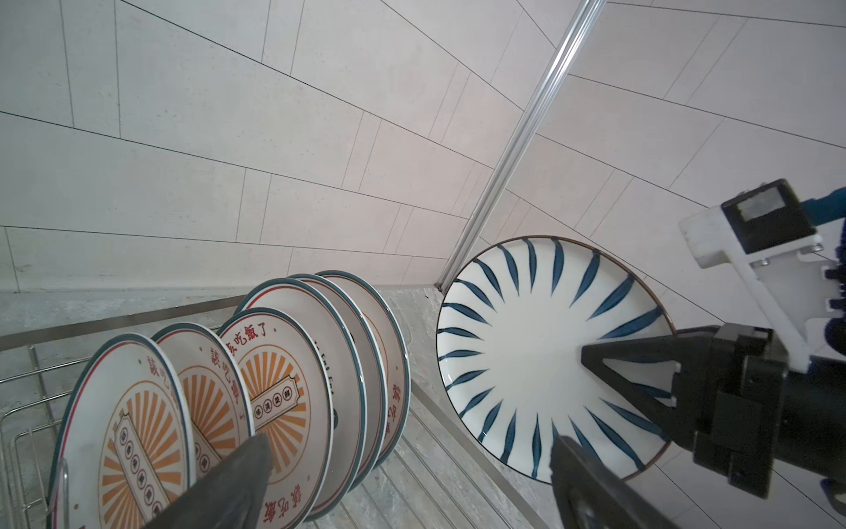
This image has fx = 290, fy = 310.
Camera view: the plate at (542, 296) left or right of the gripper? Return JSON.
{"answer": "right"}

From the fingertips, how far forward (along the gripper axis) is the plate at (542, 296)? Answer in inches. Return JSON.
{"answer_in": 6.5}

